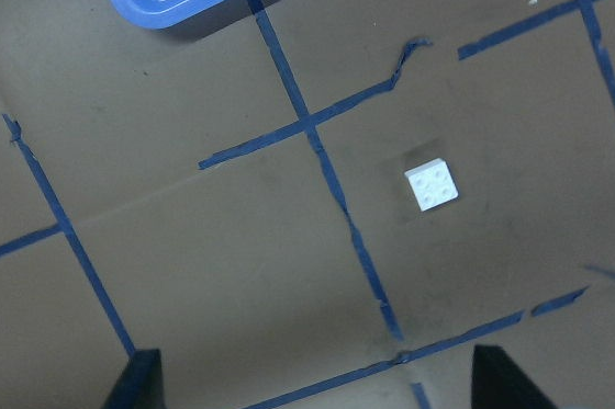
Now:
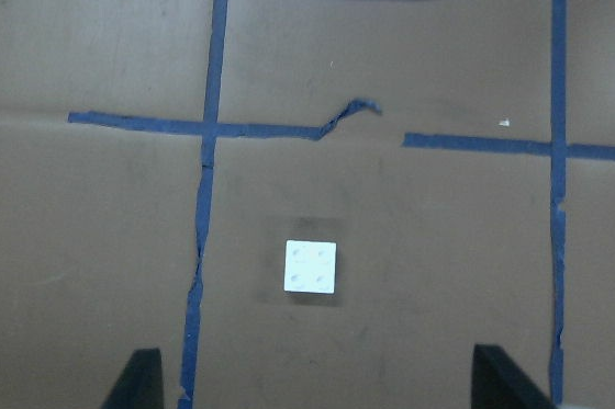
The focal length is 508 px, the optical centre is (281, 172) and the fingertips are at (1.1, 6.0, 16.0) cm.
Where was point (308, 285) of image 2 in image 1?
[439, 199]
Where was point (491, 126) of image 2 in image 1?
[523, 9]
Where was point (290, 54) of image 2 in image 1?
[338, 33]
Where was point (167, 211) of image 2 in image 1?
[307, 195]
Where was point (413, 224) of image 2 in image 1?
[492, 115]
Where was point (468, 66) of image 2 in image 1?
out of view
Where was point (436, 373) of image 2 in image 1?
[549, 208]
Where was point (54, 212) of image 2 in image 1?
[229, 234]
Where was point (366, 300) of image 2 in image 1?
[480, 186]
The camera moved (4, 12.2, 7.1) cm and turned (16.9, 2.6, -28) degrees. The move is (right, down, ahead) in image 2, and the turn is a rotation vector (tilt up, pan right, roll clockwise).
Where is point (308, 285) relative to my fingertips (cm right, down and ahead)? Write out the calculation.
Match in image 1: (439, 199)
Lens distortion: small
Corrected for the turn = (439, 199) rotated by (-16.9, -2.6, 28) degrees = (356, 422)
Disparity in y = 422 - 285 = 137 px
Pixels from centre = 422 - 172 = 250 px
Depth = (focal length * move down - pixels from centre * move ahead) / disparity = (508 * 12.2 - 250 * 7.1) / 137 = (6197.6 - 1775) / 137 = 4422.6 / 137 = 32.3 cm
Right of the camera = (x - centre x) * depth / focal length = (308 - 281) * 32.3 / 508 = 1.7 cm
Down from the camera = (y - centre y) * depth / focal length = (285 - 172) * 32.3 / 508 = 7.2 cm
From the fingertips = (right, down, depth) - fingertips = (1.7, 7.2, 32.3) - (1.1, 6.0, 16.0) = (0.6, 1.2, 16.3) cm
Between the fingers? no
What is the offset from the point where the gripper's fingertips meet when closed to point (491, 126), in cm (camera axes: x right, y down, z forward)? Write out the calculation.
Match in image 1: (523, 9)
Lens distortion: small
Corrected for the turn = (523, 9) rotated by (-16.9, -2.6, 28) degrees = (503, 281)
Disparity in y = 281 - 126 = 155 px
Pixels from centre = 281 - 172 = 109 px
Depth = (focal length * move down - pixels from centre * move ahead) / disparity = (508 * 12.2 - 109 * 7.1) / 155 = (6197.6 - 773.9) / 155 = 5423.7 / 155 = 35.0 cm
Right of the camera = (x - centre x) * depth / focal length = (491 - 281) * 35.0 / 508 = 14.5 cm
Down from the camera = (y - centre y) * depth / focal length = (126 - 172) * 35.0 / 508 = -3.2 cm
From the fingertips = (right, down, depth) - fingertips = (14.5, -3.2, 35.0) - (1.1, 6.0, 16.0) = (13.4, -9.2, 19.0) cm
Between the fingers? no
